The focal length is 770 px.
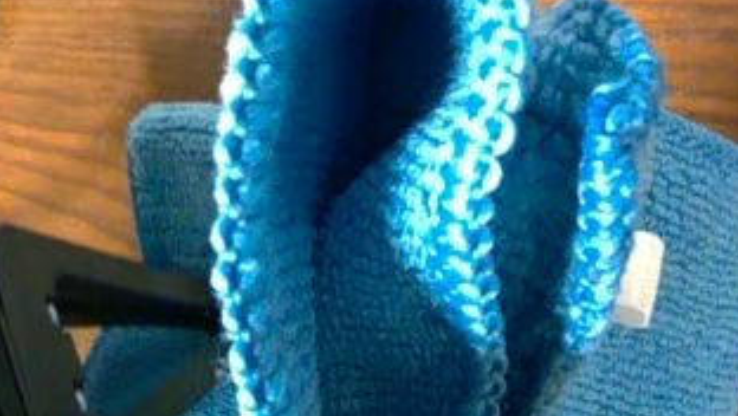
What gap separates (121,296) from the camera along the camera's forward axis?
7.26 inches

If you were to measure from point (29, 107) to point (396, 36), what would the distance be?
10.48 inches

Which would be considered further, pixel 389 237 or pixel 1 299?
pixel 1 299

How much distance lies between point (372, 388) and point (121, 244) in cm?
19.9

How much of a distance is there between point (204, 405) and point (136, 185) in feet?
0.224

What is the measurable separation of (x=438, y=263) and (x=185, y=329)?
0.439 feet

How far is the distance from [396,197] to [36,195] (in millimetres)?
249

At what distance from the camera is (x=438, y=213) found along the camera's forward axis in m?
0.079

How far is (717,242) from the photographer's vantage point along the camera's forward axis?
5.99 inches

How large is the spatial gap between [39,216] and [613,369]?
8.96 inches

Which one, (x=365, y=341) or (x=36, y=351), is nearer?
(x=365, y=341)

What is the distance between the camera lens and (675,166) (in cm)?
15.1

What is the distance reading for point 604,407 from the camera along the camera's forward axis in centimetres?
14.4

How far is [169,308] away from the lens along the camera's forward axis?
19.3 centimetres

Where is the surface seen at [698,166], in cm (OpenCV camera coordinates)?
(6.3, -0.8, 15.3)

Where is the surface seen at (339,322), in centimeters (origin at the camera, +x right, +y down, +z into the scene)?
(-0.3, 1.3, 8.6)

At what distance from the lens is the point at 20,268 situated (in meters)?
0.167

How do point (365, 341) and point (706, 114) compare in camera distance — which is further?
point (706, 114)

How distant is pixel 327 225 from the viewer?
0.087 metres

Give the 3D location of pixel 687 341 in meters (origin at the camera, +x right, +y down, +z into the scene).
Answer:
(0.060, 0.025, 0.148)

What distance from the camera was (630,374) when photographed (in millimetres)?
145
